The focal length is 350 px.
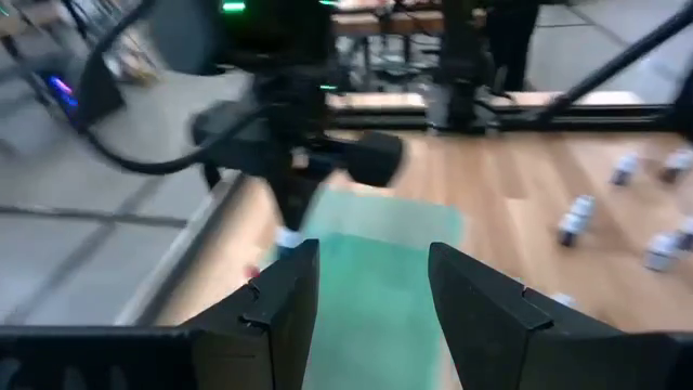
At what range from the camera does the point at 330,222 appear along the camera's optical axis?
498mm

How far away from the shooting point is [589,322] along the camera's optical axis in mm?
62

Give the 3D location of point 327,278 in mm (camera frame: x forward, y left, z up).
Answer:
(424, 26, -96)

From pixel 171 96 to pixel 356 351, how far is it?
147.76 inches

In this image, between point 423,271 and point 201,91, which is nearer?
point 423,271

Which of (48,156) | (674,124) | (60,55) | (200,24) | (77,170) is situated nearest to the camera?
(200,24)

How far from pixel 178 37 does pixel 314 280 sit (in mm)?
177

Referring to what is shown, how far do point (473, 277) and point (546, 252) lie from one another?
0.407m

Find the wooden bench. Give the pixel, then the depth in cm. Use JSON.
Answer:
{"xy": [520, 195], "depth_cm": 51.5}

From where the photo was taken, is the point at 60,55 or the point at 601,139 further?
the point at 60,55

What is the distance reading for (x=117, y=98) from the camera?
3329mm

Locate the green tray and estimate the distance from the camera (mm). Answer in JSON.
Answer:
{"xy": [373, 270], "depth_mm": 428}

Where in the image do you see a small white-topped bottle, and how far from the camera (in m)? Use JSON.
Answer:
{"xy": [288, 237], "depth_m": 0.345}

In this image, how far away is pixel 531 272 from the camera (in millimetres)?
405

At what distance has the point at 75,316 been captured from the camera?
146.7 cm

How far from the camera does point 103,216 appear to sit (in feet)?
6.625

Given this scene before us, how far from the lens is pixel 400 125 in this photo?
0.703 metres

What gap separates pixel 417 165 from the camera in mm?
602

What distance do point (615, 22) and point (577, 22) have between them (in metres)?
0.371

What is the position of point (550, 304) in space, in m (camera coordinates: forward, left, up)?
(0.069, -0.040, -0.021)
